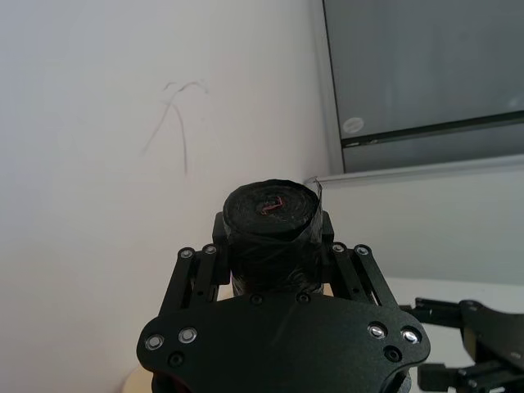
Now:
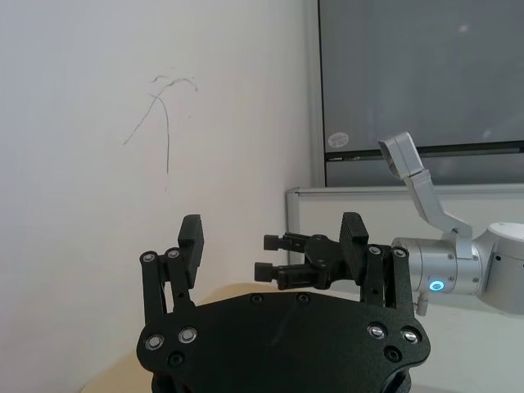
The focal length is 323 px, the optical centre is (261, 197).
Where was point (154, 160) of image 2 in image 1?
[172, 163]
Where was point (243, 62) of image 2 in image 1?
[250, 59]
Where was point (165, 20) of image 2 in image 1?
[171, 29]
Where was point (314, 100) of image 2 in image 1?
[326, 87]
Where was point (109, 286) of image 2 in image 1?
[142, 283]
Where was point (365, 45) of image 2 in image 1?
[373, 26]
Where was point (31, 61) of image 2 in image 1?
[55, 85]
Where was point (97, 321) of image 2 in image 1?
[135, 316]
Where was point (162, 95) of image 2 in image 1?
[174, 101]
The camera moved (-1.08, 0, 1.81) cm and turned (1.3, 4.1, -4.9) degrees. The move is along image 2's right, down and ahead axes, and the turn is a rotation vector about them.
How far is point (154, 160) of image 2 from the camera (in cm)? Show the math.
In image 1: (172, 163)
Lens distortion: small
Without the rotation = (172, 163) rotated by (-1.3, -4.1, 4.9) degrees = (150, 161)
Disparity in x = 150 - 154 = -4 px, too small to triangulate
Estimated depth: about 43.7 cm
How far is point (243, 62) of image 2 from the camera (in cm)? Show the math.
In image 1: (250, 59)
Lens distortion: small
Without the rotation = (250, 59) rotated by (-1.3, -4.1, 4.9) degrees = (238, 66)
Disparity in x = 238 - 243 = -5 px, too small to triangulate
Estimated depth: about 63.2 cm
